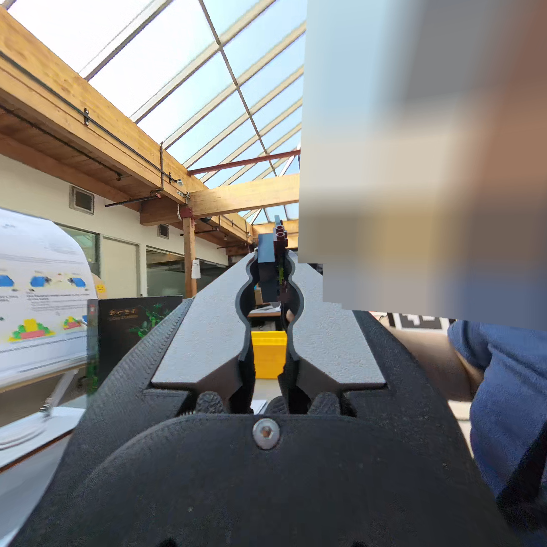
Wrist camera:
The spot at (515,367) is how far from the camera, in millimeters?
206
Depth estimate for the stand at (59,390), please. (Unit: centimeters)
51.8
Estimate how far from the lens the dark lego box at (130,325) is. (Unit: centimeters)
50.6
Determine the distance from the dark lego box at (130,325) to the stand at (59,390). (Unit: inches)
8.8
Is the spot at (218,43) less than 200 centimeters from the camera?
No
